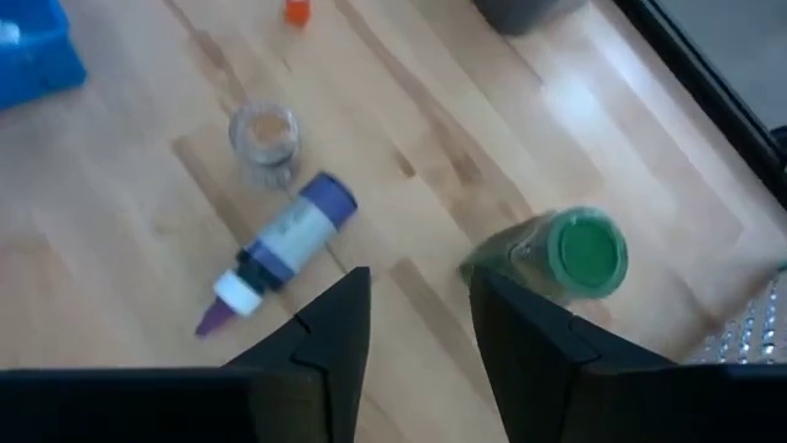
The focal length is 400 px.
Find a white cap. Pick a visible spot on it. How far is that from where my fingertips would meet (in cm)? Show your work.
Where the fingertips would meet: at (429, 289), depth ≈ 10.9 cm
White cap: at (236, 293), depth ≈ 22.6 cm
Ahead = object depth - fingertip depth = 22.6 - 10.9 = 11.7 cm
Right of the fingertips ≈ -9.8 cm
Down from the fingertips ≈ 2.3 cm
Distance = √(ahead² + right² + down²) = √(11.7² + (-9.8)² + 2.3²) = 15.4 cm
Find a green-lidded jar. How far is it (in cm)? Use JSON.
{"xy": [558, 252], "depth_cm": 18.8}
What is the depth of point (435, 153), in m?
0.304
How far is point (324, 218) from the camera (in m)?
0.243
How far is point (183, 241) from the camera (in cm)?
25.4
